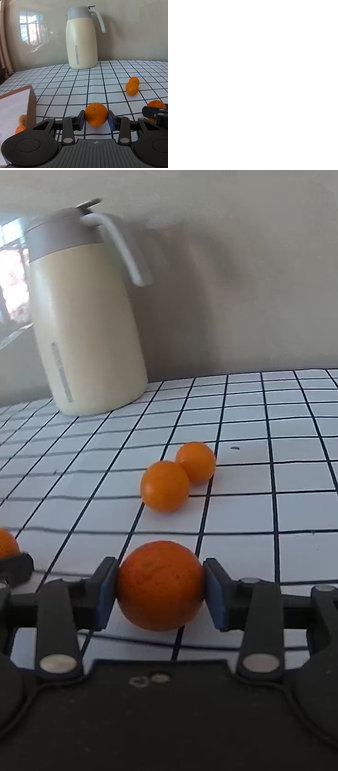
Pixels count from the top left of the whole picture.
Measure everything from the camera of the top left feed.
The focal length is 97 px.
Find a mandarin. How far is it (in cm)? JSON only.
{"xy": [96, 114], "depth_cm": 13.2}
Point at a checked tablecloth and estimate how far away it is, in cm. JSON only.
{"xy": [73, 82], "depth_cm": 31.0}
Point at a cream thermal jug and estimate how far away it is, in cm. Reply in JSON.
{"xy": [81, 41], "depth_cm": 33.5}
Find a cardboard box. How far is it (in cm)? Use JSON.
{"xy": [30, 103], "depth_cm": 17.4}
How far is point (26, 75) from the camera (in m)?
0.405
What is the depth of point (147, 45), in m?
0.465
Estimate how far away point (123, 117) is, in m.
0.100
